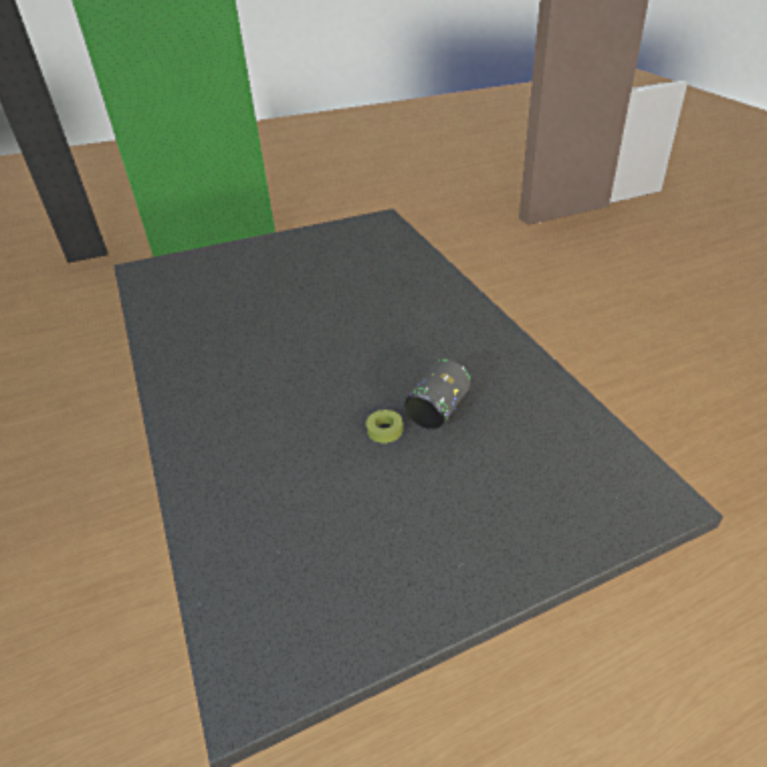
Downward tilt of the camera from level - 39°
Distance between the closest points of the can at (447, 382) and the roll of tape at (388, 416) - 1.3 cm
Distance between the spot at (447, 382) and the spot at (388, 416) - 11.4 cm
